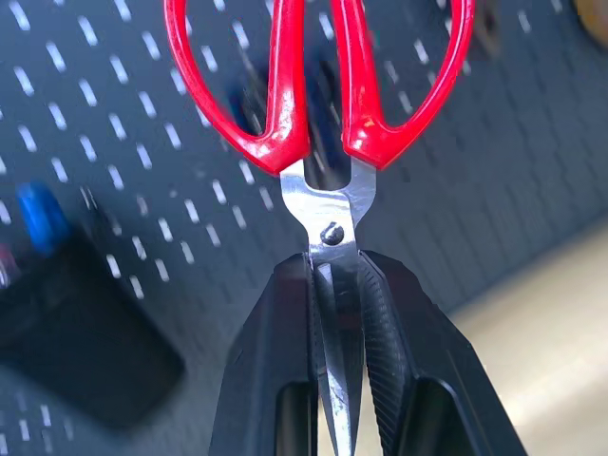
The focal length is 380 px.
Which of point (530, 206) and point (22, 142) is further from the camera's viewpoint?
point (530, 206)

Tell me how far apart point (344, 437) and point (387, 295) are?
0.144ft

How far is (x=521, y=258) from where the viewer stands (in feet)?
0.928

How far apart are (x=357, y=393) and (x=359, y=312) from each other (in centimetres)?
2.0

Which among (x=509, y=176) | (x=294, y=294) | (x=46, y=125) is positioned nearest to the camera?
(x=294, y=294)

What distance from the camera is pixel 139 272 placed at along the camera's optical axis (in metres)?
0.243

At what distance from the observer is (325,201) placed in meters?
0.095

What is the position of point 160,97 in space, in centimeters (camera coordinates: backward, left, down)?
(-21.1, 8.1, -7.5)

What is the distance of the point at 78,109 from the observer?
0.208m

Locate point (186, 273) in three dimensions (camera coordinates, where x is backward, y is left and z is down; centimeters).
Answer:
(-24.9, 7.8, 2.9)

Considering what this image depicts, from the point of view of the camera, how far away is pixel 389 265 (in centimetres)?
8.5

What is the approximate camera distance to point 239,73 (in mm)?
211

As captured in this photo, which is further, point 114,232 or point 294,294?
point 114,232

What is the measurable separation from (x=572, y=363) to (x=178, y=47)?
0.323 meters

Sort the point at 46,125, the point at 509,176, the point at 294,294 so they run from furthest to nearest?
the point at 509,176 > the point at 46,125 > the point at 294,294

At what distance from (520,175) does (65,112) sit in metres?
0.288

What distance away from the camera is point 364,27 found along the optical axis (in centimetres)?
9.3

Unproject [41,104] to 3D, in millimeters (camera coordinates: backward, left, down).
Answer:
(-204, 145, -69)

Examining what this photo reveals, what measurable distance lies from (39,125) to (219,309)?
0.154 metres

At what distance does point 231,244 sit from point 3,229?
0.439ft

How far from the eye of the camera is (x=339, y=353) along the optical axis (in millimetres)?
92

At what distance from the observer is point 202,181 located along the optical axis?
0.230 metres

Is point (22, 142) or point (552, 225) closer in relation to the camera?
point (22, 142)
